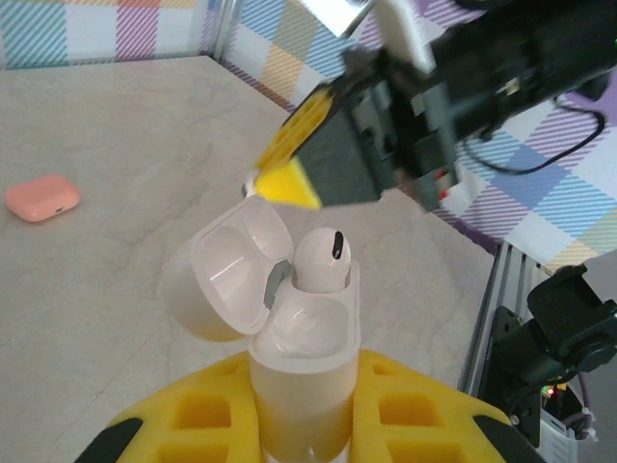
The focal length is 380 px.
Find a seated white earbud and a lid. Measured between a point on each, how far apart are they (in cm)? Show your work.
Seated white earbud: pixel (322, 259), depth ≈ 9.1 cm
Lid: pixel (219, 275), depth ≈ 7.1 cm
Difference across the image ≈ 2.0 cm
Depth difference = 9.1 - 7.1 = 2.0 cm
Total distance = √(difference across the image² + depth difference²) = √(2.0² + 2.0²) = 2.8 cm
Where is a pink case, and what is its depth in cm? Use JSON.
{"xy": [37, 200], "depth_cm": 36.1}
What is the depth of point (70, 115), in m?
0.497
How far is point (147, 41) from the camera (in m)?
0.701
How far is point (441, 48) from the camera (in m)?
0.190
